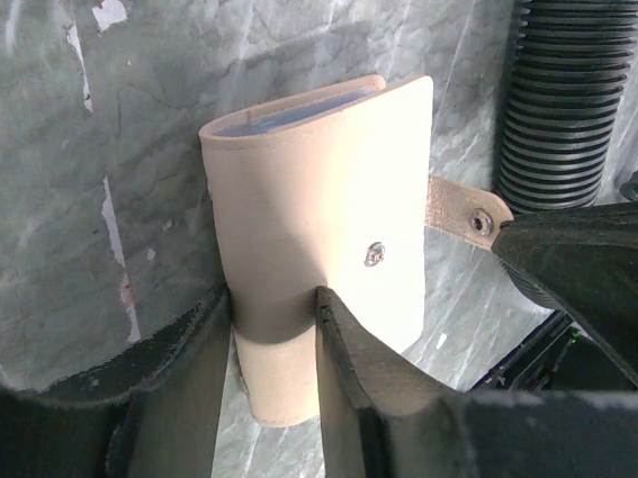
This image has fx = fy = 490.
**depth of pixel (x=470, y=182) relative to pixel (x=608, y=433), how much more
Answer in meters. Digits only.**
0.212

**Assess if pixel (x=8, y=326) is at a larger distance from the camera than pixel (x=411, y=237). Reply YES or NO.**
NO

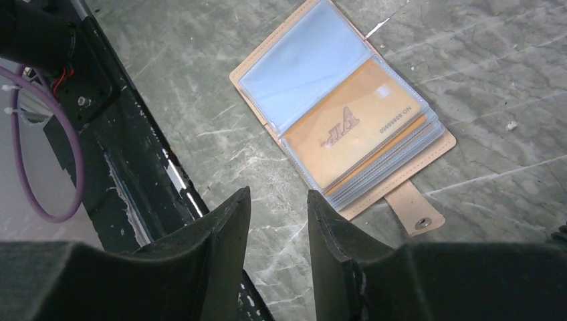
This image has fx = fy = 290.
**Assess if pixel (x=81, y=73) is at a larger distance from the camera than pixel (x=430, y=195). Reply YES or NO.**
YES

